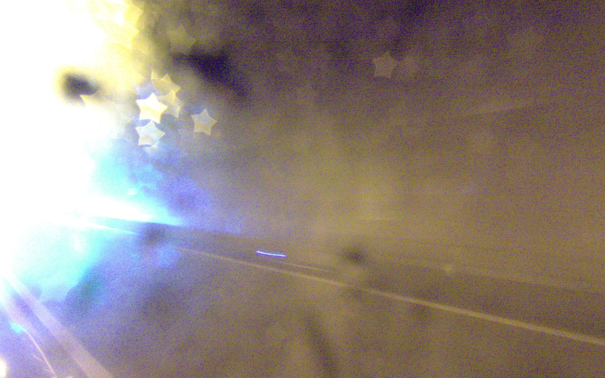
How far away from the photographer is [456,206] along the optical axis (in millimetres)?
5701

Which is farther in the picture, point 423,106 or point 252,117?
point 252,117

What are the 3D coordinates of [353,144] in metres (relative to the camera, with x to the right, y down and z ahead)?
(1.09, -0.94, 7.07)

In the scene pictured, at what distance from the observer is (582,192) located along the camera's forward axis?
4590 millimetres

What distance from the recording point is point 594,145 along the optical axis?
451 cm

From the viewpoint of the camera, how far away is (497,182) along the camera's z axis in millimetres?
5306

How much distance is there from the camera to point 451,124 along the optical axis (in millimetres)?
5715

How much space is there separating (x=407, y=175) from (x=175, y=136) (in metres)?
8.93

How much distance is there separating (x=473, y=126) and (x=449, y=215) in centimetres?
151

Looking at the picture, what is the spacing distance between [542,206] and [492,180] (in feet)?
2.47

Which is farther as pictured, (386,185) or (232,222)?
(232,222)

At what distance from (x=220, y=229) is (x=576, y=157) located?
8.47m

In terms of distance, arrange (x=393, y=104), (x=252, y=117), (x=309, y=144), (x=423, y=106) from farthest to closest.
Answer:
(x=252, y=117) > (x=309, y=144) > (x=393, y=104) > (x=423, y=106)

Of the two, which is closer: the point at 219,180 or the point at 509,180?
the point at 509,180

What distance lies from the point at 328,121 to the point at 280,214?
8.57 ft

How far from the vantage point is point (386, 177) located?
6.59 metres

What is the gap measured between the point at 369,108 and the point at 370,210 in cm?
203

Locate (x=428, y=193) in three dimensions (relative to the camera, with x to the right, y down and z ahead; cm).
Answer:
(228, 8, 597)

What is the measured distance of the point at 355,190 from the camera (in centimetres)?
704

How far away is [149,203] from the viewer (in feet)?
45.5

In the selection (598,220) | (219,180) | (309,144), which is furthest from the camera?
(219,180)

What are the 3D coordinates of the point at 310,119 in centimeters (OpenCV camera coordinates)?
(19, -160, 778)

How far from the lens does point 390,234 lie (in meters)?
6.42
